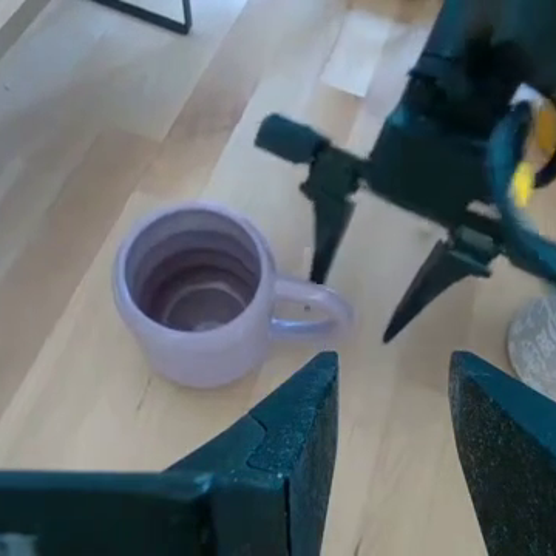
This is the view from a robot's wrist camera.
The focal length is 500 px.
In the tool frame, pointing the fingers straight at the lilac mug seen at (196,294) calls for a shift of 110mm to the left and 65mm down.
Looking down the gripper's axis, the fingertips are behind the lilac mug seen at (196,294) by 213mm.
